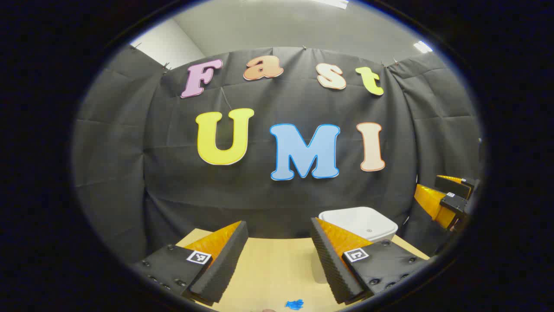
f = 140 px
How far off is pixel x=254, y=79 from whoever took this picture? Somewhere near 79.2 centimetres.
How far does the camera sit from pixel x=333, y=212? It's about 45.8 centimetres away.
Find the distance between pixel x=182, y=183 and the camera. That's 74.8 centimetres.
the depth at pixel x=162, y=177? About 74.5 centimetres.
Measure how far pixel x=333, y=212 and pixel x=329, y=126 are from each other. Close to 56.7 centimetres.
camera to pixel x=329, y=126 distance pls Looks like 77.8 centimetres.
